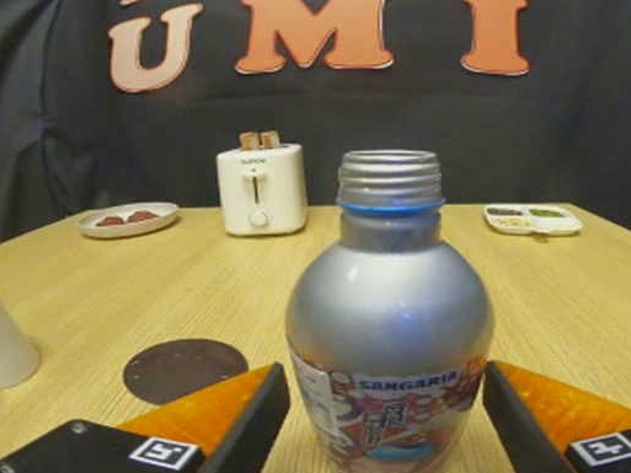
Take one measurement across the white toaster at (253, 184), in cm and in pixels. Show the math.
True span ≈ 15.6 cm
Edges: (218, 188), (304, 180)
Span in pixels = √((304 − 218)² + (188 − 180)²) = 86 px
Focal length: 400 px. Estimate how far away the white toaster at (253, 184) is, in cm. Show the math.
Depth = focal length × true span / span in pixels = 400 × 15.6 / 86 = 72.6 cm
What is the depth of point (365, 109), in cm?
87.9
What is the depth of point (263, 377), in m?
0.136
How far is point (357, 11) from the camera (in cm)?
81.1
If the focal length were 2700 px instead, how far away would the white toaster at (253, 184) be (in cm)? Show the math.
Depth = focal length × true span / span in pixels = 2700 × 15.6 / 86 = 489.8 cm
